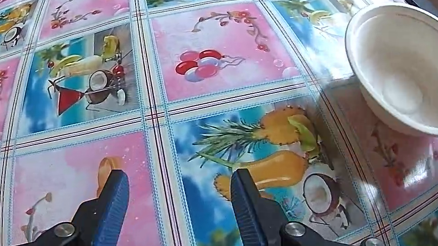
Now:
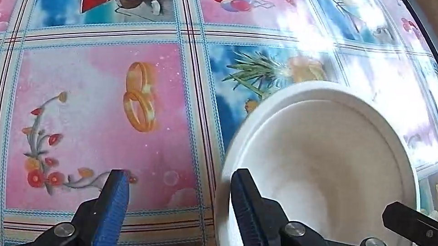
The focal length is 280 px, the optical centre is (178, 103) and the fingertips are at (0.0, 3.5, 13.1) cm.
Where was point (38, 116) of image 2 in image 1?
[31, 215]
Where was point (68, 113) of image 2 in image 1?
[53, 211]
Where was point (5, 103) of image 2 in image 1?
[6, 205]
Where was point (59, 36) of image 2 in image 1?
[41, 141]
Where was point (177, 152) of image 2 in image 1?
[146, 239]
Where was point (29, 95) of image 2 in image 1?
[23, 197]
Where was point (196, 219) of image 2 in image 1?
out of view
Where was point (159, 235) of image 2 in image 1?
out of view
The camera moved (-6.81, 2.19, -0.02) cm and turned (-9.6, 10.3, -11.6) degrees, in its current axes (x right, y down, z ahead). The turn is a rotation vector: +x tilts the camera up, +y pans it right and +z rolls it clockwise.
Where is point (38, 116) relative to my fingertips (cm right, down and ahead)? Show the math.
Same point in image 1: (31, 215)
Lens distortion: too large to triangulate
Depth ≈ 17.5 cm
Right of the camera ≈ -9.5 cm
Down from the camera ≈ 0.9 cm
From the fingertips = (right, down, depth) - fingertips = (-9.5, 0.9, 17.5) - (0.0, 3.5, 13.1) = (-9.5, -2.6, 4.4) cm
Would the fingertips close on that exact spot? no
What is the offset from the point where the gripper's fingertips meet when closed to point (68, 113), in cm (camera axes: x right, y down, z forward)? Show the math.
Same point in image 1: (53, 211)
Lens distortion: too large to triangulate
Depth ≈ 17.9 cm
Right of the camera ≈ -7.4 cm
Down from the camera ≈ 0.6 cm
From the fingertips = (right, down, depth) - fingertips = (-7.4, 0.6, 17.9) - (0.0, 3.5, 13.1) = (-7.4, -2.9, 4.8) cm
Would the fingertips close on that exact spot? no
